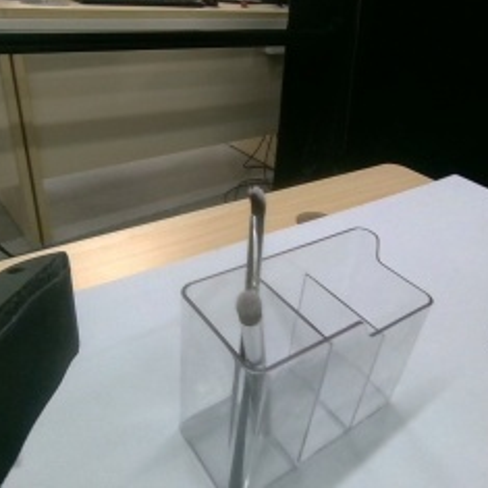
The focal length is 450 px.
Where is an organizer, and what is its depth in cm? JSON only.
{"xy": [266, 412], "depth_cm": 18.8}
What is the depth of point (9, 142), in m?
1.281
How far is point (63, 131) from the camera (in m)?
1.371
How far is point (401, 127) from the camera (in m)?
1.298
